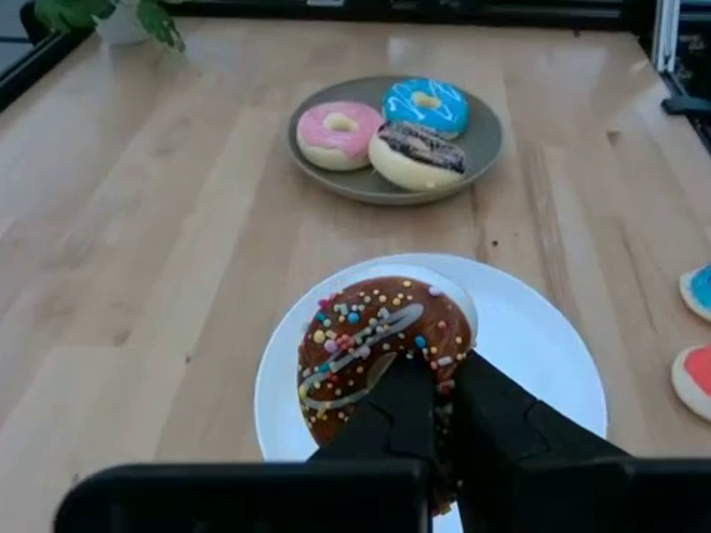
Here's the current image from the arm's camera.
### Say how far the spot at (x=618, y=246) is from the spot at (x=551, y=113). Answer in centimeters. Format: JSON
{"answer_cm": 19.8}

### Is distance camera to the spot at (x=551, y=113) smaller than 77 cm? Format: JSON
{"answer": true}

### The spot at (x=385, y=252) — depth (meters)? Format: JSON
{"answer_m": 0.368}

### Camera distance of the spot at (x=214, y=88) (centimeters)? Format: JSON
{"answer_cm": 54.8}

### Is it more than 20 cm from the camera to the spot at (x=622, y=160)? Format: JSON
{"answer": true}

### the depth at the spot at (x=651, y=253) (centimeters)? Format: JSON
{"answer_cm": 35.9}

